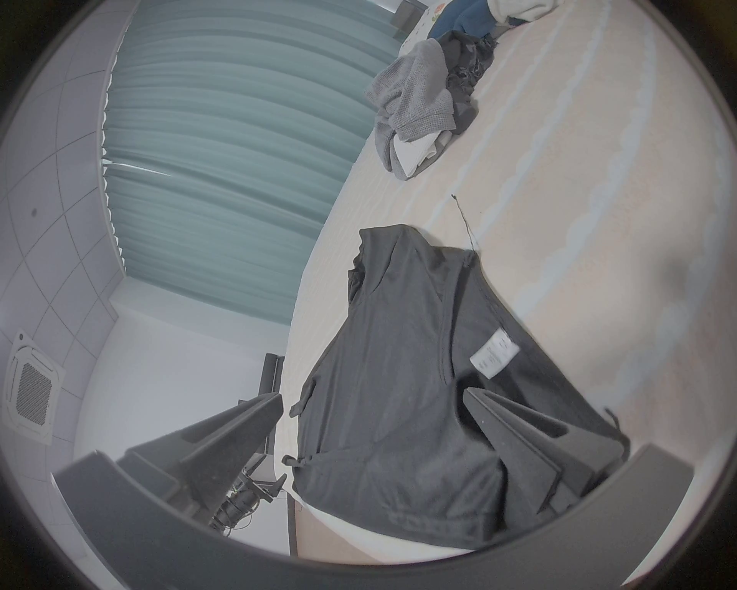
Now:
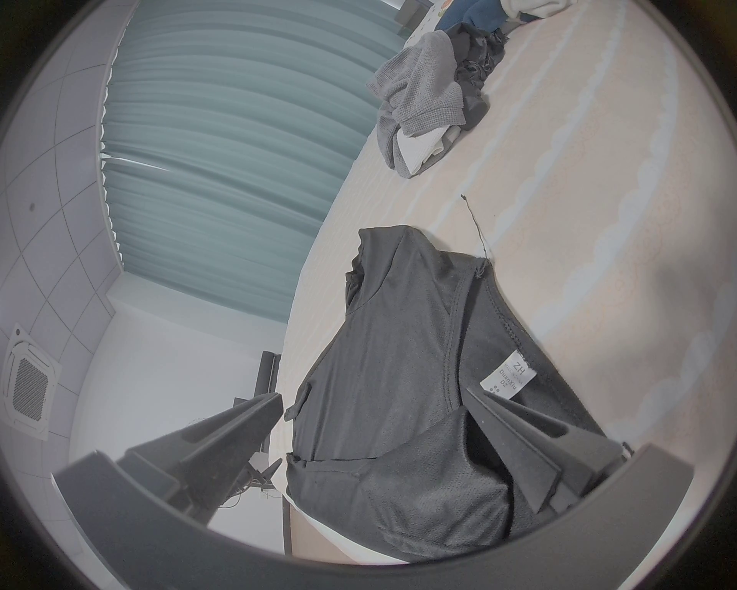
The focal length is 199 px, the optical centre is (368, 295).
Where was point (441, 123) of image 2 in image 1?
[433, 129]
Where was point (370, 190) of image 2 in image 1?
[369, 192]
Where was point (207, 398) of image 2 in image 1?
[211, 401]
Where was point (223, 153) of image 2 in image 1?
[224, 158]
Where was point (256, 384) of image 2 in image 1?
[259, 386]
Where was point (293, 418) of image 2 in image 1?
[299, 414]
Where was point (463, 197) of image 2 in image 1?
[453, 197]
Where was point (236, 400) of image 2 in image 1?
[239, 402]
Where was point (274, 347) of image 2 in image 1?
[277, 349]
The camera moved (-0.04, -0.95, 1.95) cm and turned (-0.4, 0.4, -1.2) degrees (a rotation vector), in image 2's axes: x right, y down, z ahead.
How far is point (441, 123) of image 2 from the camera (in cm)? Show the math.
Match in image 1: (433, 129)
Lens distortion: too large to triangulate
Estimated depth ~ 18.4 cm
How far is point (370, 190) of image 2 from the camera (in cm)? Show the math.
Match in image 1: (369, 192)
Lens distortion: small
Without the rotation = (369, 192) rotated by (0.4, -0.4, 1.2) degrees = (370, 190)
Disparity in x = 370 - 370 = 0 px, too small to triangulate
Estimated depth ~ 49.7 cm
